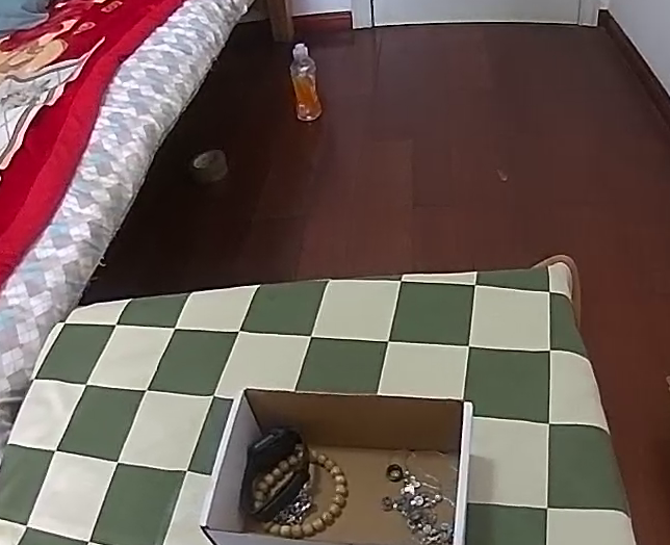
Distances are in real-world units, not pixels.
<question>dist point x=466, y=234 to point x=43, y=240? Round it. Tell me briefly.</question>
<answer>Best guess: 0.9 m.</answer>
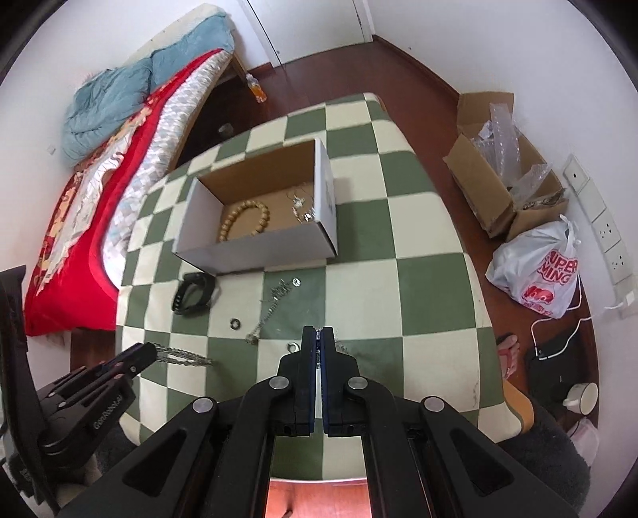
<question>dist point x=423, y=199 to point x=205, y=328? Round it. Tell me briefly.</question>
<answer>Best guess: 0.3 m.</answer>
